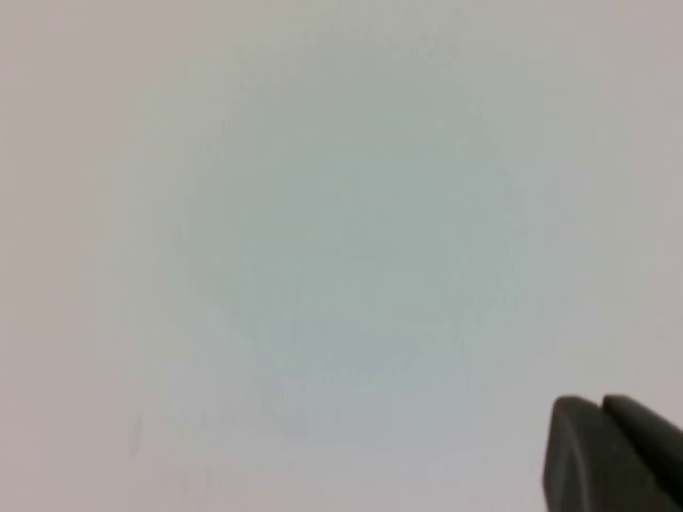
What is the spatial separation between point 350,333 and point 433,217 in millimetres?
125

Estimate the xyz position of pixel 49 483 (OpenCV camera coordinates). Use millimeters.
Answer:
(-258, 201, 592)

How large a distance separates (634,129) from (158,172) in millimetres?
397

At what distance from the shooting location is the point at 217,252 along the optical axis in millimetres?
565

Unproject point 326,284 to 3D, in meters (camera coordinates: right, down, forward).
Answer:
(-0.006, 0.018, 0.561)

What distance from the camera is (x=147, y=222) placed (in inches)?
22.14

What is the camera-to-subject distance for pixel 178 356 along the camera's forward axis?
1.893 ft

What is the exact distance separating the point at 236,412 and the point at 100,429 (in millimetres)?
123

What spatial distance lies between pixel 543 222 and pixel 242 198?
25.6 centimetres

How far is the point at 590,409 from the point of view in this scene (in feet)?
0.346

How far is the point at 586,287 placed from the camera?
0.552 meters

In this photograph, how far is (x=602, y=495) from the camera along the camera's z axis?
8.1 centimetres

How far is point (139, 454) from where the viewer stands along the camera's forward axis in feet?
1.927

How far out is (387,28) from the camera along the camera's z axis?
0.529 metres

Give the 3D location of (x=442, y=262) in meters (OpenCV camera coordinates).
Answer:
(0.094, 0.000, 0.555)

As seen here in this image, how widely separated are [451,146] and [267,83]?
163mm

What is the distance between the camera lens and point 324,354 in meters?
0.570

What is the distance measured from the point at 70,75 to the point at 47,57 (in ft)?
0.078
